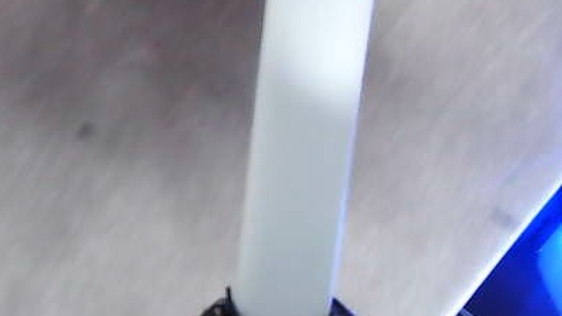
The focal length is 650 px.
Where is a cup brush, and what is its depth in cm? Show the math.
Location: (310, 118)
Edge pixels: (249, 159), (348, 172)
Span in the image = sqrt((348 - 249)^2 + (172 - 159)^2) = 100 px
Actual span: about 1.7 cm
Depth = focal length * actual span / span in the image = 650 * 1.7 / 100 = 11.1 cm
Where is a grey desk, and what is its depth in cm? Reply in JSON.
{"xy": [10, 131], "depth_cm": 25.5}
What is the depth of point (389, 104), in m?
0.23
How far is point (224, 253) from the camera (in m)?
0.24
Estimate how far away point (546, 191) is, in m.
0.22
